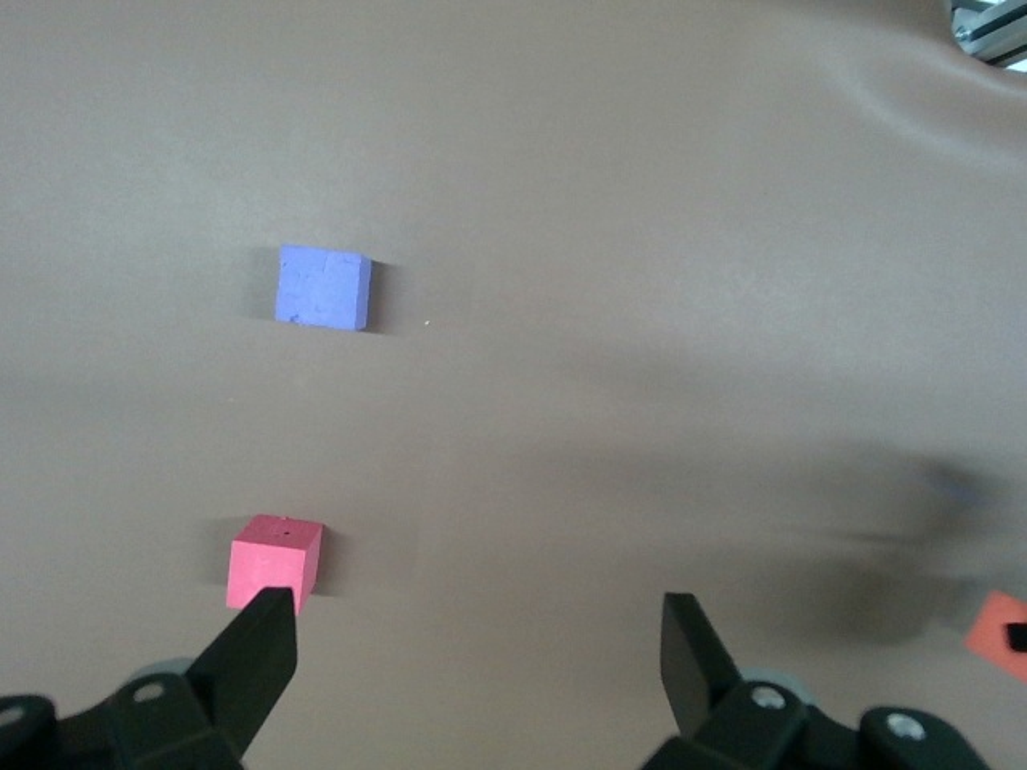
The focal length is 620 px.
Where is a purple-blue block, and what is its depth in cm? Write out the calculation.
Location: (323, 281)
Endpoints: (320, 324), (326, 249)
Span in pixels = √((326 − 320)² + (324 − 249)²) = 75 px
Actual span ≈ 5.7 cm
Distance = focal length × actual span ÷ span in pixels = 620 × 5.7 ÷ 75 = 47.1 cm
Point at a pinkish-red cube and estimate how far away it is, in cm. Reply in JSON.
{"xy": [276, 549], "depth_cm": 50.5}
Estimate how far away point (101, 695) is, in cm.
57.1
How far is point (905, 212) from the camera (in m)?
0.566
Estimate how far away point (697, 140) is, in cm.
54.1
